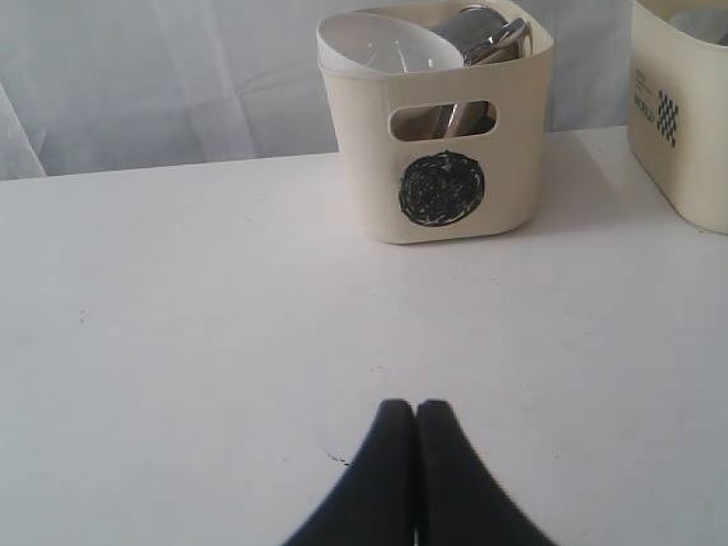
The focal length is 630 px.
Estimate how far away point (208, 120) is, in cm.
76.8
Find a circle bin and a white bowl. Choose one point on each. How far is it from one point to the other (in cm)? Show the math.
Circle bin: at (461, 186), depth ≈ 48.7 cm
White bowl: at (364, 43), depth ≈ 50.2 cm
Offset across the image ≈ 13.8 cm
Depth offset = 50.2 − 48.7 = 1.5 cm
Straight-line distance = √(offset across the image² + depth offset²) = √(13.8² + 1.5²) = 13.9 cm
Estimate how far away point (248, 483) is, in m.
0.331
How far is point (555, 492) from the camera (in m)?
0.310
